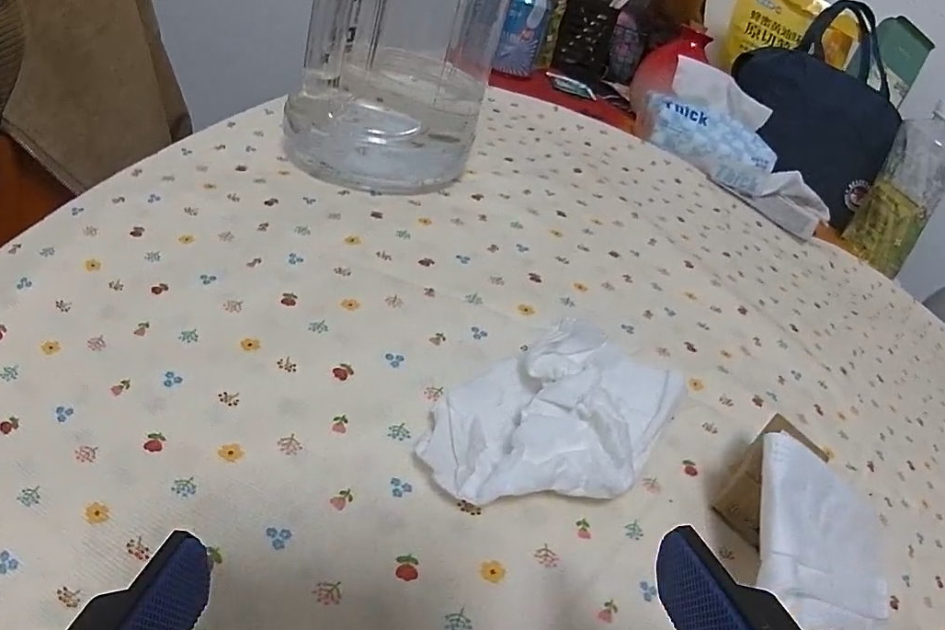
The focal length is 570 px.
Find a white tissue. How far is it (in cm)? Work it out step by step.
Location: (570, 416)
Endpoints: (472, 380), (636, 476)
Span in the image = √((636 − 472)² + (476 − 380)²) = 190 px
Real span ≈ 6.8 cm
Depth = focal length × real span ÷ span in the image = 570 × 6.8 ÷ 190 = 20.4 cm
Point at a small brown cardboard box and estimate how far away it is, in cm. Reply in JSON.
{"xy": [739, 503], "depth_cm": 18.7}
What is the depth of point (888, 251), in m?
0.48
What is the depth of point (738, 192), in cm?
50.0
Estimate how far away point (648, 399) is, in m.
0.22
